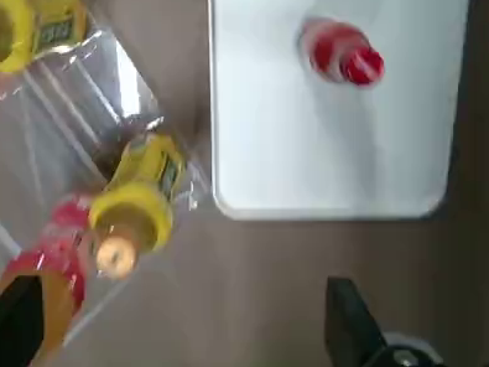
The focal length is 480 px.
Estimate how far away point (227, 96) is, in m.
0.541
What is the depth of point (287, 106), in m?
0.541
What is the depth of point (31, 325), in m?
0.132
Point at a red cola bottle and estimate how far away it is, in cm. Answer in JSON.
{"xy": [343, 56], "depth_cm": 36.5}
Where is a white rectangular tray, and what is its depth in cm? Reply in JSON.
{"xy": [336, 166], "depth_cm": 56.0}
